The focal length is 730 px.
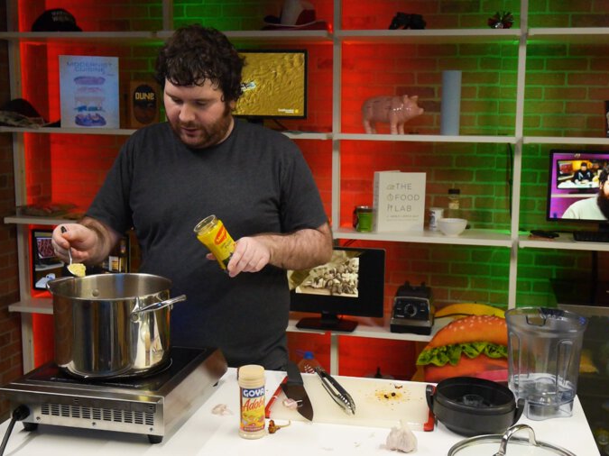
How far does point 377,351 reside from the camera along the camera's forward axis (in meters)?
3.95

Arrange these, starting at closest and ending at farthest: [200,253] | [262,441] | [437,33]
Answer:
[262,441]
[200,253]
[437,33]

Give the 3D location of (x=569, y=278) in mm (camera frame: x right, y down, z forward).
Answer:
(1348, 254, 3659)

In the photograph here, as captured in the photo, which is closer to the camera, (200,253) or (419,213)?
(200,253)

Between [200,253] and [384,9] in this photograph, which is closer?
[200,253]

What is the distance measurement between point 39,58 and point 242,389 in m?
3.10

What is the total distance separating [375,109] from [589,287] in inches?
53.4

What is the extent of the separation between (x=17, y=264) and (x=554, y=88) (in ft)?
9.57

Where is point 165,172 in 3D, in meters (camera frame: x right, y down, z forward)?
(-0.39, -0.16, 2.06)

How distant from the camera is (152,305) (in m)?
1.50

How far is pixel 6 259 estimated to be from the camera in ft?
12.4

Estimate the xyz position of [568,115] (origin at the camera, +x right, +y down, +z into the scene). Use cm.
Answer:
(132, -56, 359)

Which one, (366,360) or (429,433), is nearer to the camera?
(429,433)

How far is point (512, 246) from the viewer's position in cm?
333

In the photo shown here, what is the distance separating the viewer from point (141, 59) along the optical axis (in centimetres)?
398

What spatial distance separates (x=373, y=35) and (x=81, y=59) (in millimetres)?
1445

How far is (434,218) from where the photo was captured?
353 cm

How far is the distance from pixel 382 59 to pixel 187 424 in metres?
2.59

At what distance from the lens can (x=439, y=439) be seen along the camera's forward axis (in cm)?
151

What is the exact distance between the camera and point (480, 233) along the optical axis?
3524 mm

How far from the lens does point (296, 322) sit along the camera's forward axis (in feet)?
11.8

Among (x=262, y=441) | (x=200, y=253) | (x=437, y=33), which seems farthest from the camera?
(x=437, y=33)

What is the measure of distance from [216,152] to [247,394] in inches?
32.0
